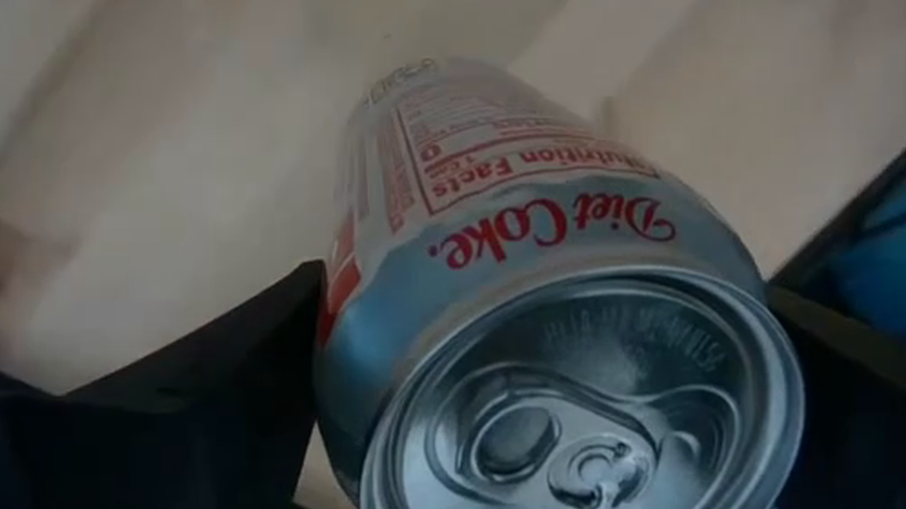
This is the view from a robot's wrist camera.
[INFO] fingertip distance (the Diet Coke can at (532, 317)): 4.6 cm
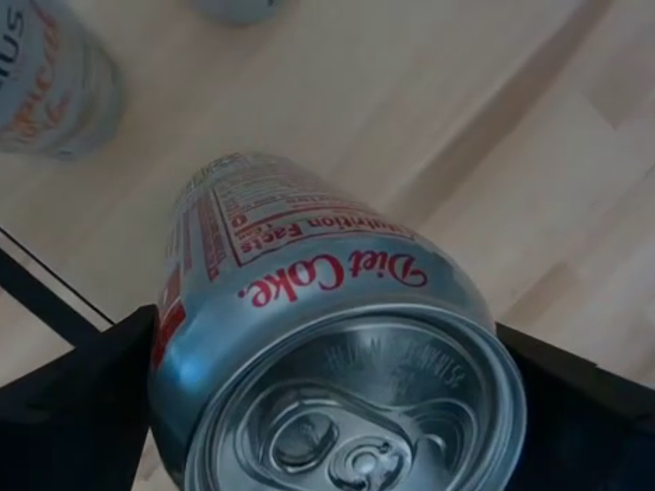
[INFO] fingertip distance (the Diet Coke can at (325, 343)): 4.5 cm
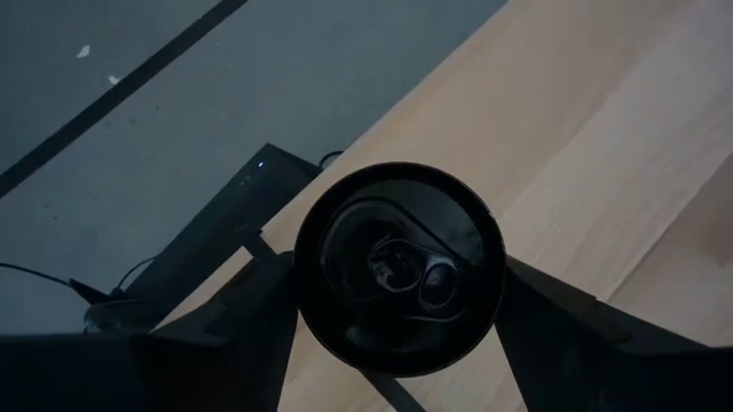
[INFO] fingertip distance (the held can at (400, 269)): 1.3 cm
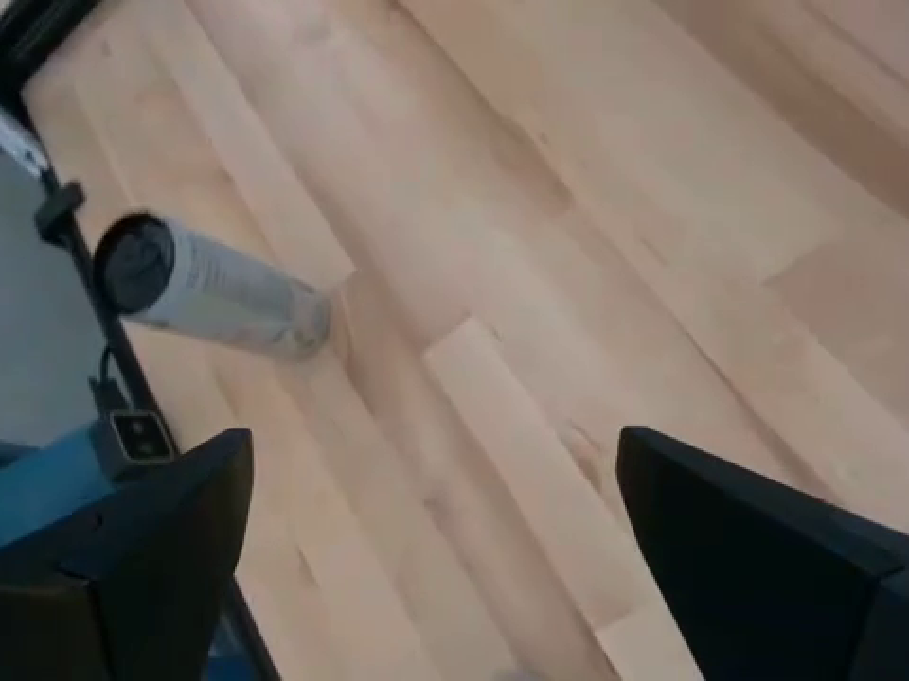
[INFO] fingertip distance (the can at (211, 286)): 23.9 cm
